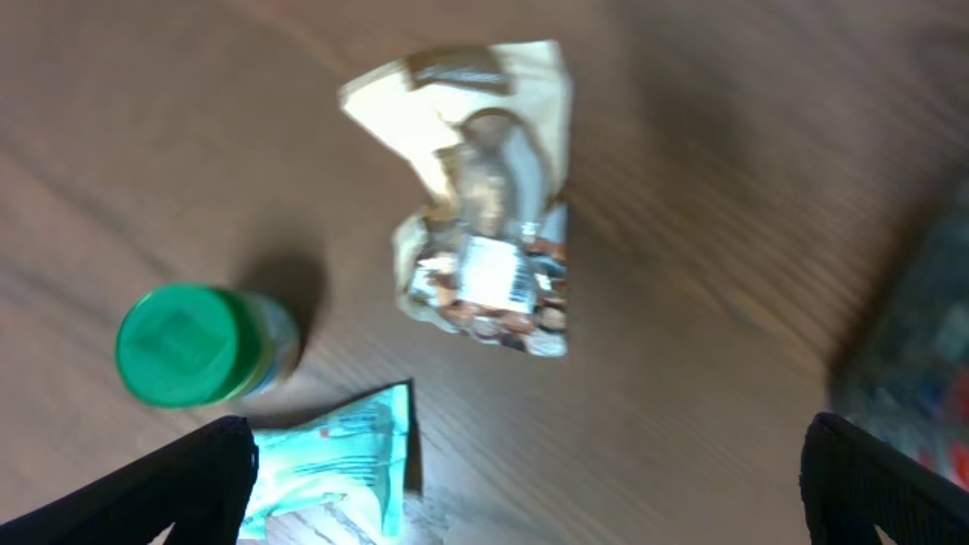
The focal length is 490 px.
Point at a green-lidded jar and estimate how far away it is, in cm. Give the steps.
Position in the image: (206, 348)
Edge pixels: (207, 286), (207, 403)
Size in the image = 403 - 286 = 117 px
Actual size ≈ 6.0 cm
Distance from the camera = focal length * actual size / size in the image = 490 * 6.0 / 117 = 25.1 cm
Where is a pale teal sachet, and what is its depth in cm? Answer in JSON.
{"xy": [330, 460], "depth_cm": 27.8}
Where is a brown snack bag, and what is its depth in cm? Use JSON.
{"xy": [465, 105], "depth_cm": 30.2}
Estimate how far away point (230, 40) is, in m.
0.368
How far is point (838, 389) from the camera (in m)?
0.311
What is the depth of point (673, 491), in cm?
31.3
